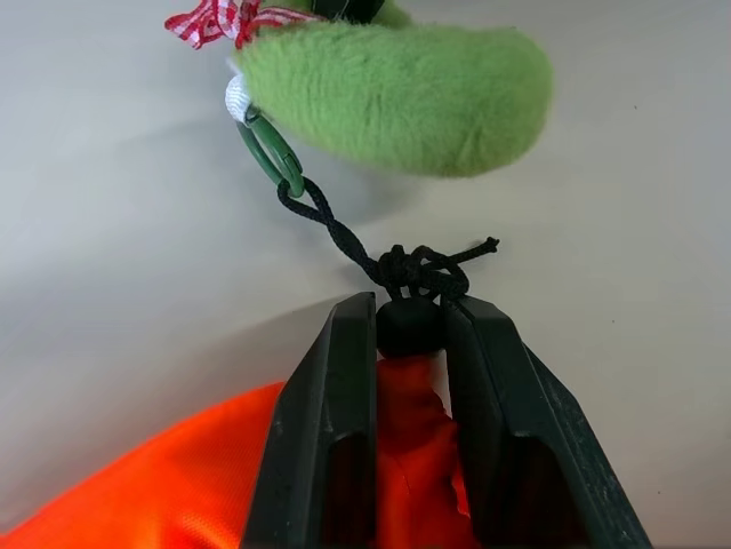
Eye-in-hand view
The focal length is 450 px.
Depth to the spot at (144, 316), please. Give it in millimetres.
108mm.
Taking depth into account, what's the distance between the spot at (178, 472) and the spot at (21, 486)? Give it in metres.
0.036m.
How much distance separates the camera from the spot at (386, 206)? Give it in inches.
4.6in.
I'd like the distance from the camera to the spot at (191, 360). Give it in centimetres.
10.2cm.
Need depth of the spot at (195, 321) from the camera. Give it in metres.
0.107m.
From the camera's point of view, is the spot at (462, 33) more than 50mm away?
Yep.
